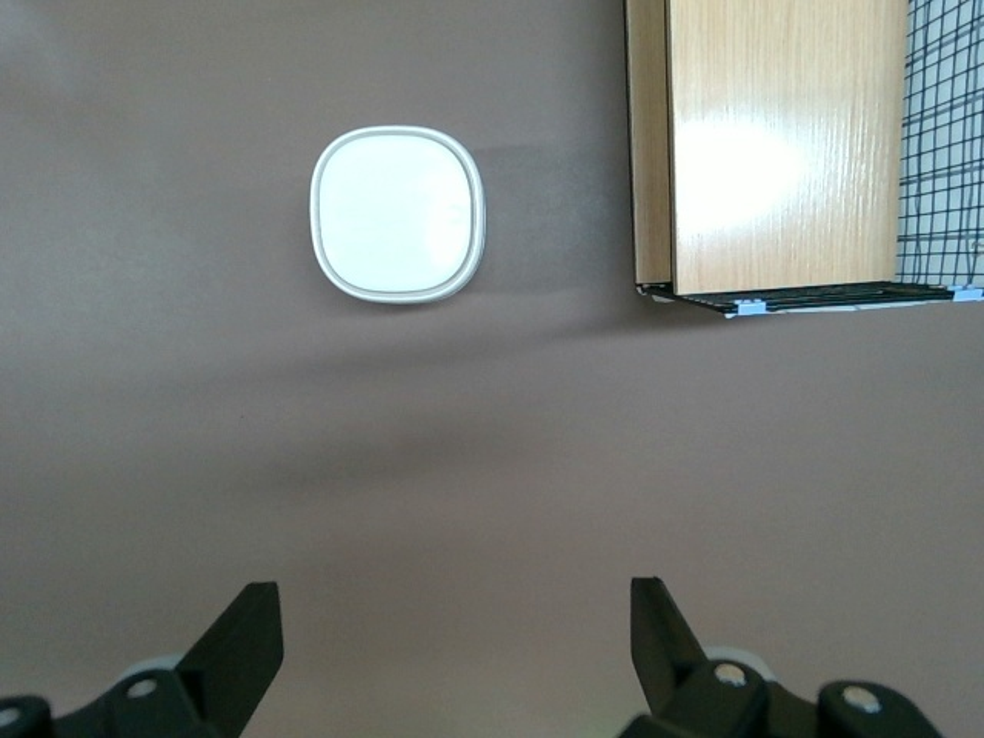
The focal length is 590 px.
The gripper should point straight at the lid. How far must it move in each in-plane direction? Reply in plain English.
Just 0.068 metres left and 0.142 metres up.
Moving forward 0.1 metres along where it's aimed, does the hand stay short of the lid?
yes
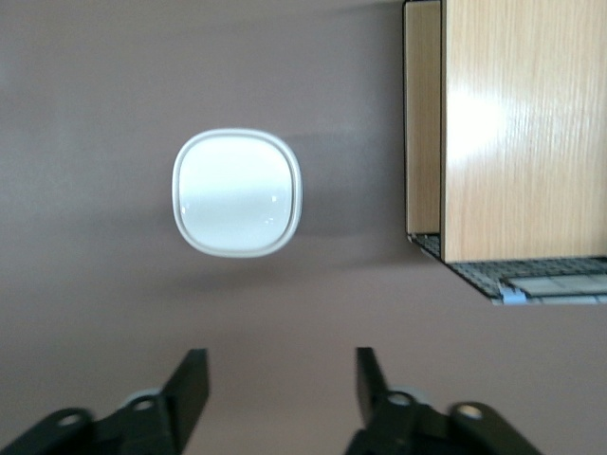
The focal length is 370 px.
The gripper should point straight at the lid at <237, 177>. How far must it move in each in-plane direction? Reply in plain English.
Just 0.062 metres left and 0.076 metres up.
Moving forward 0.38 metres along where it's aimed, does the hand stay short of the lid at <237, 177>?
no
